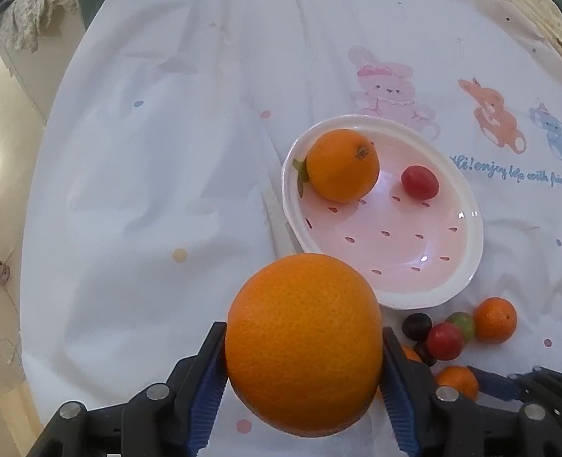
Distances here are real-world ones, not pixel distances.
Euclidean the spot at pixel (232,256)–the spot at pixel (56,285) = 15.1 cm.
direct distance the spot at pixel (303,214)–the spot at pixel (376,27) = 36.9 cm.
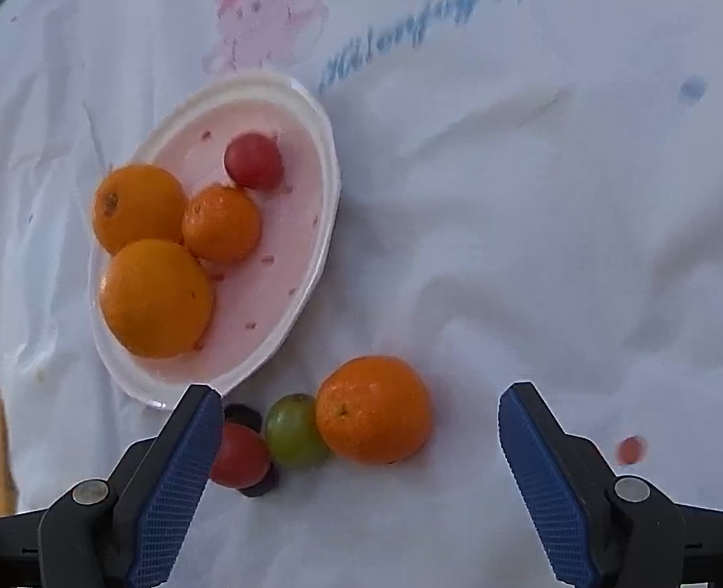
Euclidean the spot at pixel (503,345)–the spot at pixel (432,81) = 12.7 cm.
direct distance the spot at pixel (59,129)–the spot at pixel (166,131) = 20.5 cm.
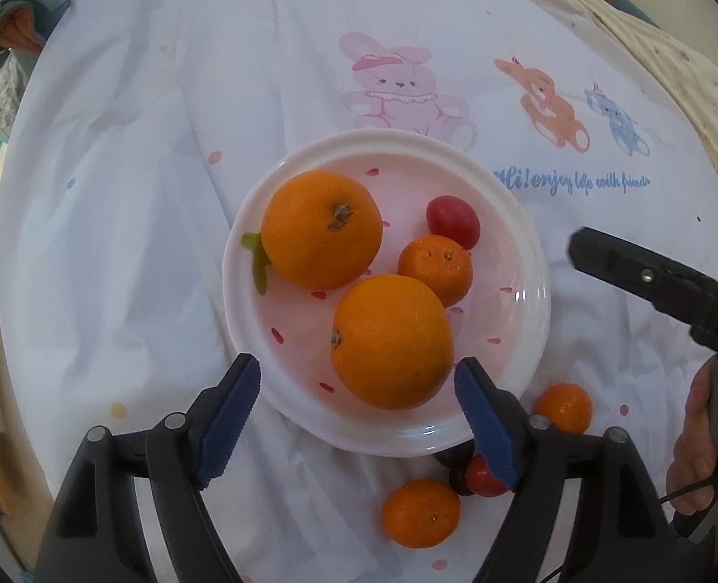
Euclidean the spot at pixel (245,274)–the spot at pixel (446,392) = 13.2 cm.
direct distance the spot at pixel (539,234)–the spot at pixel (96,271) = 31.2 cm.
